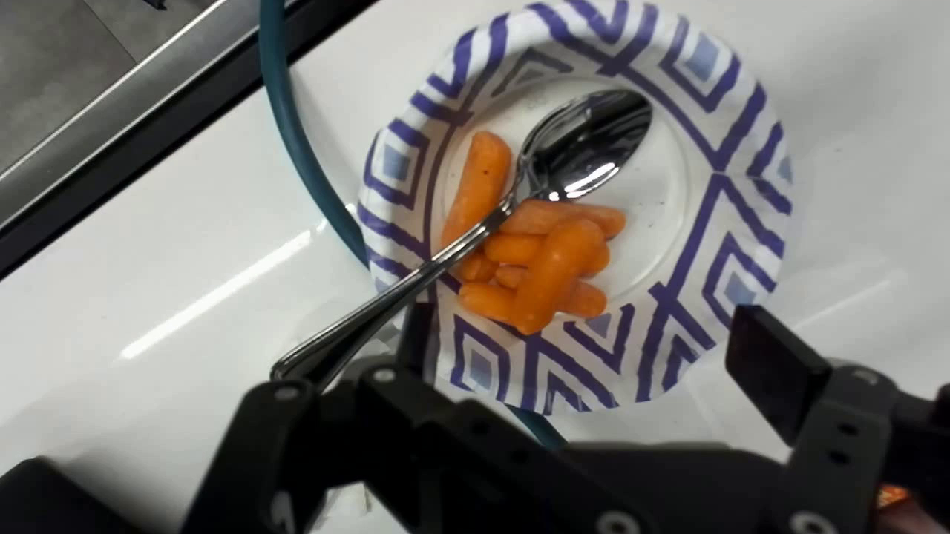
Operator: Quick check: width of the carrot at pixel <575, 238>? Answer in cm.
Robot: approx. 1.9 cm
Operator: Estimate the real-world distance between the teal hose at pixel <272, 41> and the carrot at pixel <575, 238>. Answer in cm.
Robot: approx. 13.0 cm
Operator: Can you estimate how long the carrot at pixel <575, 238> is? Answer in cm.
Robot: approx. 4.9 cm
